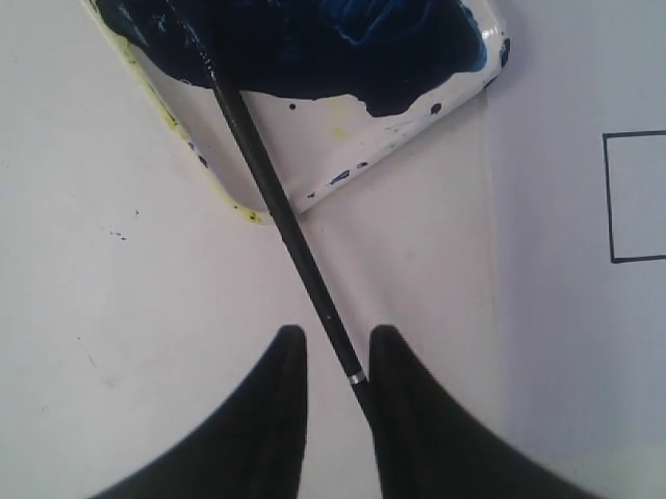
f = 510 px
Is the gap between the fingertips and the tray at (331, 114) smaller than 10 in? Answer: Yes.
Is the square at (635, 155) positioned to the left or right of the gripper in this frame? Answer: Right.
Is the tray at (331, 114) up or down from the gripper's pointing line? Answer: Up.
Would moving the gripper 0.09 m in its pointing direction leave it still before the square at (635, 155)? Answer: Yes.
